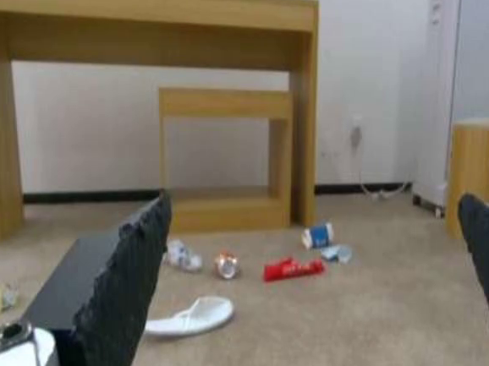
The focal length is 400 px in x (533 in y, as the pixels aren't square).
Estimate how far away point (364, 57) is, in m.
2.49
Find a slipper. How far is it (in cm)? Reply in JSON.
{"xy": [209, 313], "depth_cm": 110.1}
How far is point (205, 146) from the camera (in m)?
2.30
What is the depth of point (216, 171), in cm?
233.8
